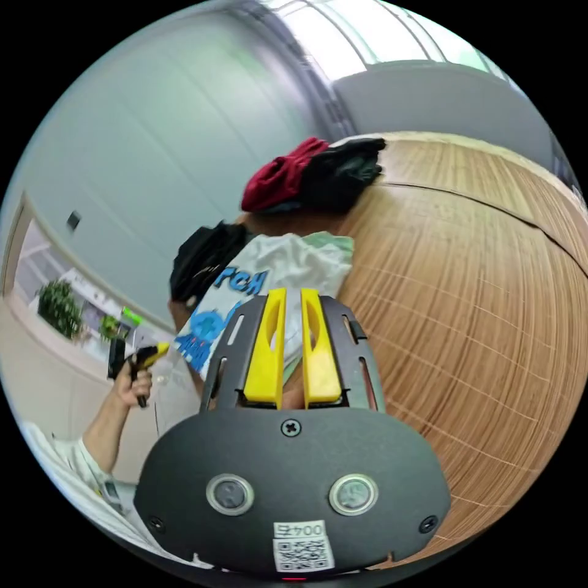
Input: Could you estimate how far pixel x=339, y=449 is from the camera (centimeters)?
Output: 3.8 cm
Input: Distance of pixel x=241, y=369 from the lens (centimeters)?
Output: 6.8 cm
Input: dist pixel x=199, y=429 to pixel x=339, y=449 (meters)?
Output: 0.045 m
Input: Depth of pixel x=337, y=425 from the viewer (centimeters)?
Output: 4.4 cm
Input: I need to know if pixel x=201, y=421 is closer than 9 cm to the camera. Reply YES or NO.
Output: YES
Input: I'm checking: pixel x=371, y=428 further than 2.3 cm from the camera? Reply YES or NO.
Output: YES
